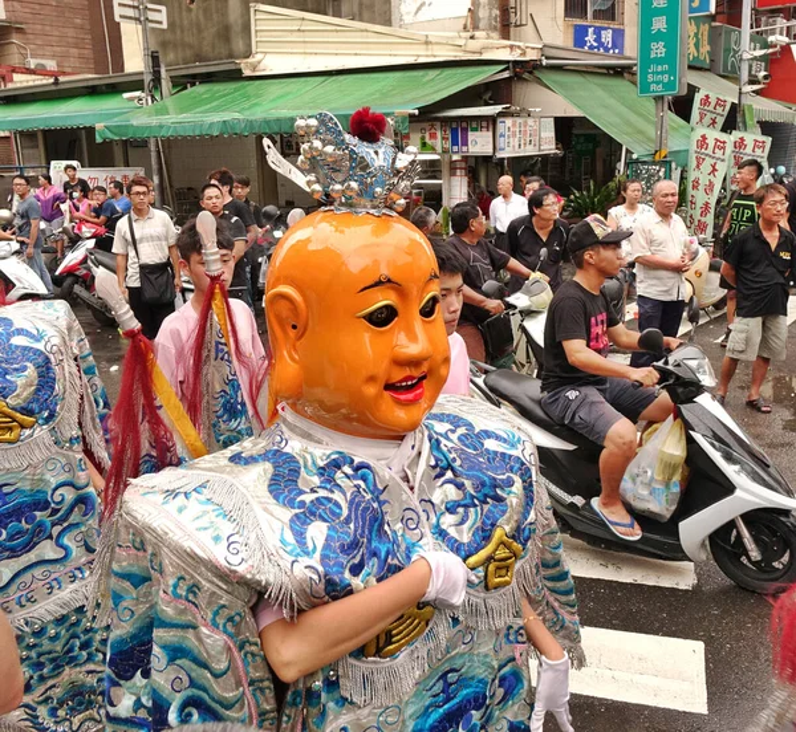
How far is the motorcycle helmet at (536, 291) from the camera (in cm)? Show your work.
Opposite edges: (528, 279), (547, 308)
Actual size ≈ 20.9 cm
Size in pixels = √((547 - 528)² + (308 - 279)²) = 35 px
Focal length ≈ 860 px
Depth = focal length × actual size / size in pixels = 860 × 20.9 / 35 = 513.5 cm
